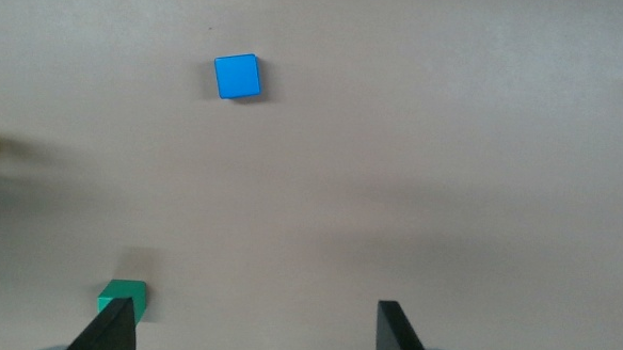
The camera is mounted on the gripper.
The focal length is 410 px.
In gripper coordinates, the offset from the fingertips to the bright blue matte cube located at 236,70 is 0.048 m left, 0.128 m up and 0.353 m forward.
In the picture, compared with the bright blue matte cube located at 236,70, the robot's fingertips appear lower.
